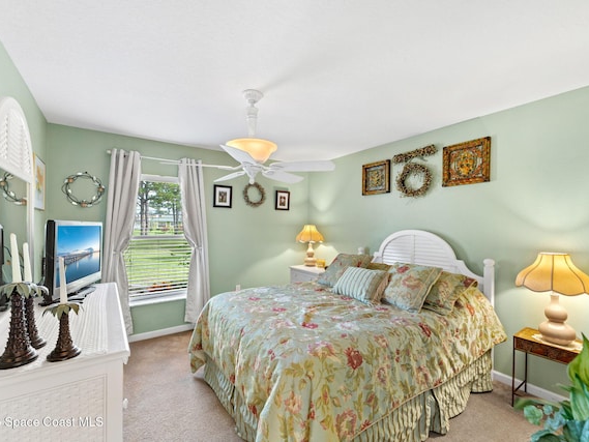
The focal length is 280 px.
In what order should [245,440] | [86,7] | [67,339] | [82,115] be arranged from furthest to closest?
[82,115]
[245,440]
[86,7]
[67,339]

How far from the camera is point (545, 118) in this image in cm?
243

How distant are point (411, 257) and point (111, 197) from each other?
3609 mm

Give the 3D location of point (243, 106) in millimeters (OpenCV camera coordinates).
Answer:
(-465, -1052, 2585)

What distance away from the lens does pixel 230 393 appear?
2136 millimetres

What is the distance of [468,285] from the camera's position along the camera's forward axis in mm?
2515

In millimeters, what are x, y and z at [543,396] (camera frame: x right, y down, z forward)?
(2092, 1475, 2376)

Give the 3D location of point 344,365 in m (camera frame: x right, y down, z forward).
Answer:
(0.28, 0.82, 1.60)

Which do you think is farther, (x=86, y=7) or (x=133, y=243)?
(x=133, y=243)

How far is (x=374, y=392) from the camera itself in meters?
1.66

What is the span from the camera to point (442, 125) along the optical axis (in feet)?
10.1

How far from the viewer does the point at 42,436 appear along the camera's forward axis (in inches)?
43.0

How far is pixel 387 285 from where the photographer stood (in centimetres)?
264

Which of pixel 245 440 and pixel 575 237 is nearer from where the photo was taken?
pixel 245 440

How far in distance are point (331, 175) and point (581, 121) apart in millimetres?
2925

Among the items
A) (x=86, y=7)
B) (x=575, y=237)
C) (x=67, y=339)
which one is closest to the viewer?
(x=67, y=339)

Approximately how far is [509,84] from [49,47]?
3217 mm

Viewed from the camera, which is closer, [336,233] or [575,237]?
[575,237]

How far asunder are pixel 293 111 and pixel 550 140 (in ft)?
7.34

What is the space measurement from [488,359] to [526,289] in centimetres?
71

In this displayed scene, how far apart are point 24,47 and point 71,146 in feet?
5.45

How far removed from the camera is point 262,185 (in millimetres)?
4565

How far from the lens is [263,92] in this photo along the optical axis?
2.31 metres
